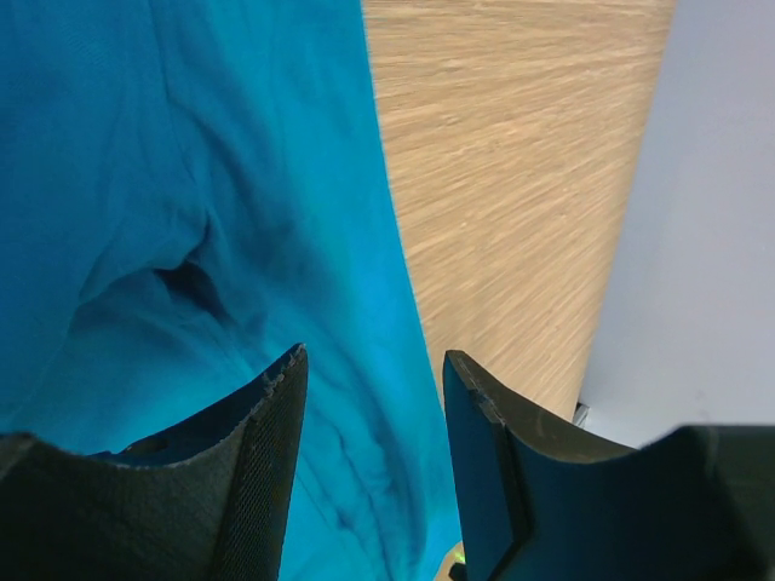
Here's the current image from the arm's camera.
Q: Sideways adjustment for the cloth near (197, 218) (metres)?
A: With respect to the gripper tips, the lateral displacement of the cloth near (197, 218) is 0.045 metres left.
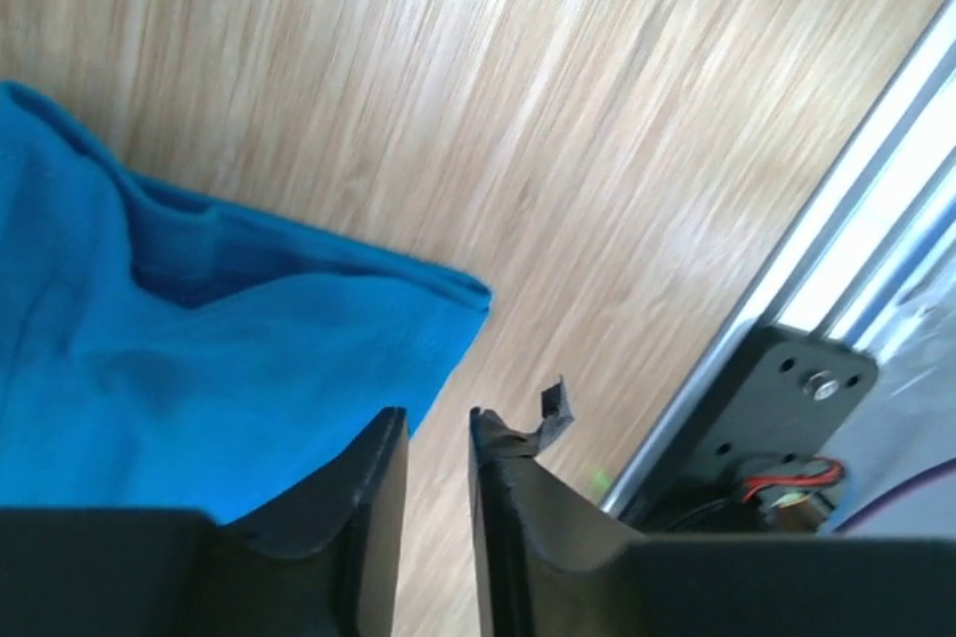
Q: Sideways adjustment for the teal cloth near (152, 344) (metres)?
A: With respect to the gripper tips, the lateral displacement of the teal cloth near (152, 344) is 0.068 metres left.
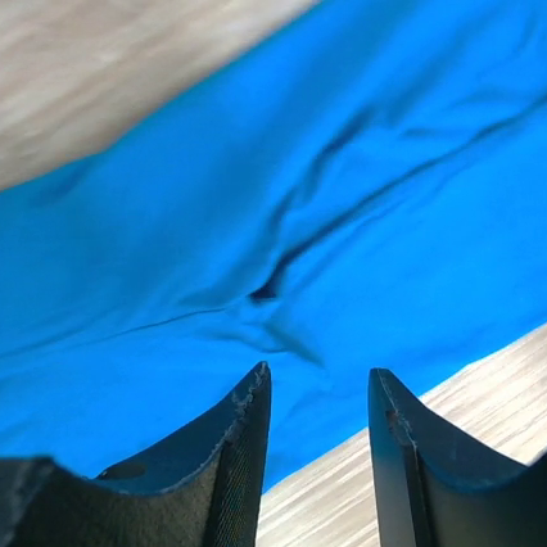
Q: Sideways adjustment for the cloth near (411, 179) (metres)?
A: With respect to the gripper tips, the lateral displacement of the cloth near (411, 179) is 0.043 metres right.
